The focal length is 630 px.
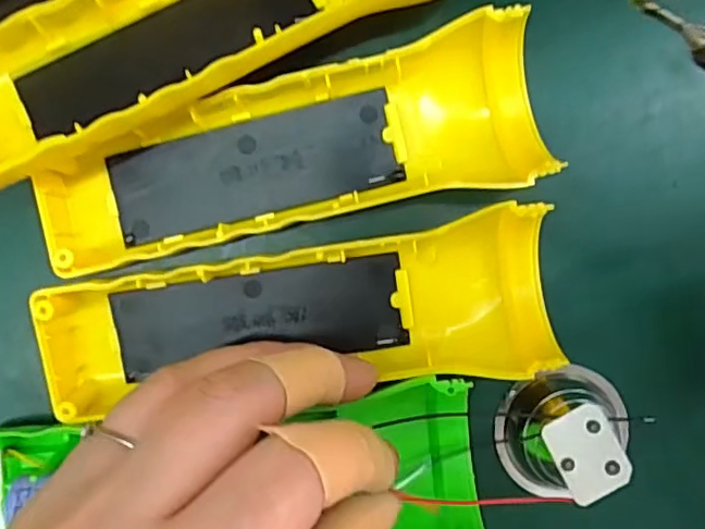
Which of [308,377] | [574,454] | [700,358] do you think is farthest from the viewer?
[700,358]

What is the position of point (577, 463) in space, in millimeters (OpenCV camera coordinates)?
(67, 59, 189)

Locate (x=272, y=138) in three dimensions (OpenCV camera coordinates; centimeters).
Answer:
(-2.5, -4.0, 20.0)

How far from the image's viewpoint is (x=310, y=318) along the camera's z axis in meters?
0.201

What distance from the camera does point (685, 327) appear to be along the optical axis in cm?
21.6

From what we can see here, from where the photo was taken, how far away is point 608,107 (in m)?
0.208

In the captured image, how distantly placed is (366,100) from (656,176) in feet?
0.329

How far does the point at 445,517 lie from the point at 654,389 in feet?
0.287

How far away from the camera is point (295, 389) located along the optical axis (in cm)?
15.8

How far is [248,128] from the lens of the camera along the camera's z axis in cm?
19.9

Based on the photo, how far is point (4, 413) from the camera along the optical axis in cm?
21.4

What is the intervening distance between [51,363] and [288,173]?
0.093 metres

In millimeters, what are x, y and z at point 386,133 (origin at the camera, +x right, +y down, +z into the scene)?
(11, -41, 197)

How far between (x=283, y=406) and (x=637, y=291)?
0.135 meters

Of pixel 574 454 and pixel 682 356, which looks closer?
pixel 574 454

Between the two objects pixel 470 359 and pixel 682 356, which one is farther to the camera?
pixel 682 356

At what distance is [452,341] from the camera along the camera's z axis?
0.199 m

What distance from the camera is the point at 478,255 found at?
204 mm

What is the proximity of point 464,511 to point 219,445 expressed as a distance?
0.093 m

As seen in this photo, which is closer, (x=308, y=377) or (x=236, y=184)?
(x=308, y=377)

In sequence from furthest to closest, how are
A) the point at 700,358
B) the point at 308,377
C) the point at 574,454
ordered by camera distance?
the point at 700,358 → the point at 574,454 → the point at 308,377

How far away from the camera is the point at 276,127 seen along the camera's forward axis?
0.653 ft

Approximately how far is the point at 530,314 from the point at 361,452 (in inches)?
3.21
